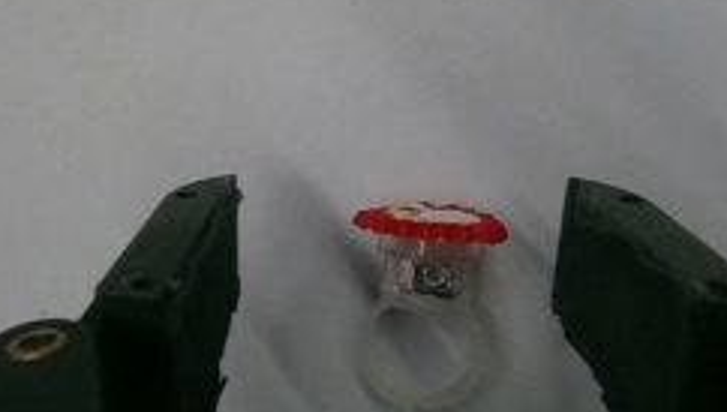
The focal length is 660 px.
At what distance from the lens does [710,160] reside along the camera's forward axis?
0.11 meters

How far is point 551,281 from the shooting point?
11.3 cm

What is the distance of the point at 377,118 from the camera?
0.397 ft

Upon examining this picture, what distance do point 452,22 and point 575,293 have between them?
0.06 m

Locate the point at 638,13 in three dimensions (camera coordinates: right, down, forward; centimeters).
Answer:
(5.0, -3.5, 12.0)

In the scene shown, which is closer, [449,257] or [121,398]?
[121,398]

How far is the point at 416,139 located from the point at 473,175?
12mm

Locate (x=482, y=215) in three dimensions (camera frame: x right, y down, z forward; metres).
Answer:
(0.019, 0.001, 0.109)

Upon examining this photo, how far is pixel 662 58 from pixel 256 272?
0.269ft

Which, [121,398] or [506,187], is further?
[506,187]

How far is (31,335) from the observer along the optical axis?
6.4 cm

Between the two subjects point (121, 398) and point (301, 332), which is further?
point (301, 332)

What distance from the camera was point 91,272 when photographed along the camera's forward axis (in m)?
0.12

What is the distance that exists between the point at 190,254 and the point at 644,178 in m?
0.08

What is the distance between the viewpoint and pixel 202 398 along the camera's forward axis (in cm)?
7.8

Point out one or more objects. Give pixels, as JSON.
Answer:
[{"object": "ring", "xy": [428, 302]}]

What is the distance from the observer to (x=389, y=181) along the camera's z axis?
0.389 ft

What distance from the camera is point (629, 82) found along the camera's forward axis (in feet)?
0.39
